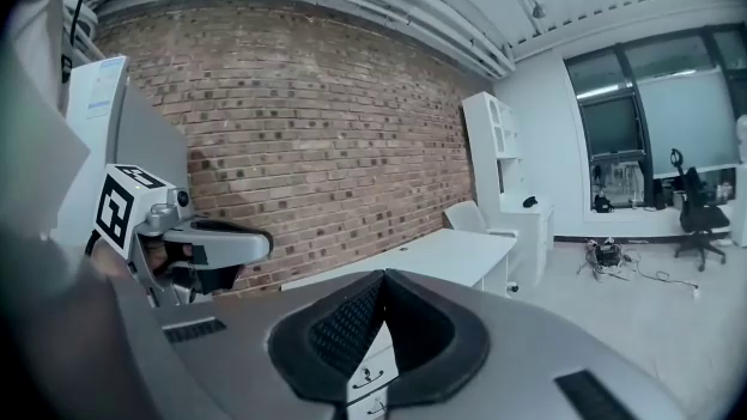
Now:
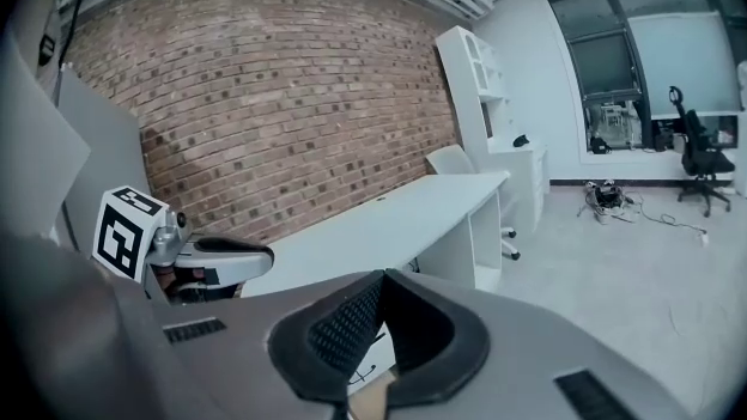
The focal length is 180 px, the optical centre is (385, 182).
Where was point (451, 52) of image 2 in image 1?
[475, 115]
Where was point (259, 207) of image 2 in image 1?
[295, 245]
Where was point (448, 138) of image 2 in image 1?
[464, 193]
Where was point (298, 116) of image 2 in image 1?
[342, 166]
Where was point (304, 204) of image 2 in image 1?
[336, 246]
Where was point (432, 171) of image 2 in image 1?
[448, 225]
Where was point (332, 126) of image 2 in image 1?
[369, 178]
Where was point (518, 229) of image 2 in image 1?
[521, 283]
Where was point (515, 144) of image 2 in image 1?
[524, 204]
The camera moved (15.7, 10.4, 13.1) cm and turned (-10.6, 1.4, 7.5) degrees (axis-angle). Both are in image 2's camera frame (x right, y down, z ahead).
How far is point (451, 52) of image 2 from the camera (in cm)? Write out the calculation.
Same point in image 1: (475, 115)
Lens distortion: too large to triangulate
Depth by eye ≈ 137.0 cm
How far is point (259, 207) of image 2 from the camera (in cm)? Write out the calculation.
Same point in image 1: (295, 245)
Lens distortion: too large to triangulate
Depth by eye ≈ 76.1 cm
